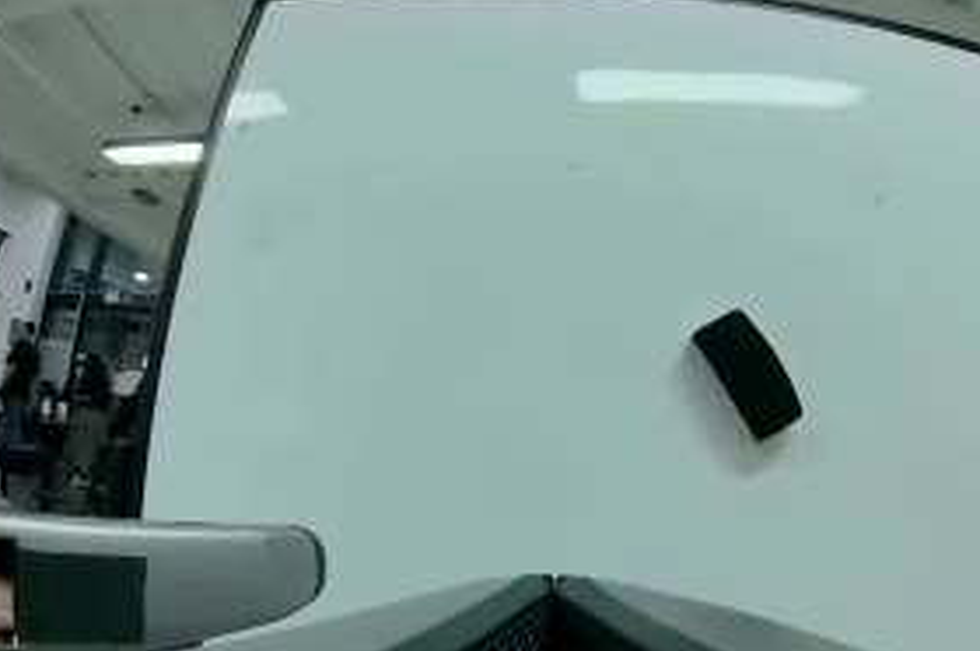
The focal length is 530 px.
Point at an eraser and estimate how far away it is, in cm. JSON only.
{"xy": [750, 376], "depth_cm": 42.0}
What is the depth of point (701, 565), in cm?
40.4
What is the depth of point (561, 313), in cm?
44.4
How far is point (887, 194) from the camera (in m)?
0.475
